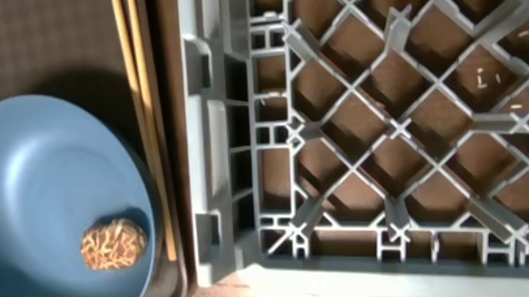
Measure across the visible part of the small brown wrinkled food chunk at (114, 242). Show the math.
Physical size ≈ 4.0 cm
Opposite edges: (114, 220), (114, 268)
Size in pixels = 268 − 220 = 48 px
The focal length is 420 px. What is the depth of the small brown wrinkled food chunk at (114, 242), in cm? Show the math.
Distance = focal length × physical size ÷ size in pixels = 420 × 4.0 ÷ 48 = 35.0 cm
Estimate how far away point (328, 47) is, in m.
0.297
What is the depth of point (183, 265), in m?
0.353
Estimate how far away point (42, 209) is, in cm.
38.5
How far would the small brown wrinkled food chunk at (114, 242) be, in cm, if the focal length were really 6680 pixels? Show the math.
Distance = focal length × physical size ÷ size in pixels = 6680 × 4.0 ÷ 48 = 556.7 cm
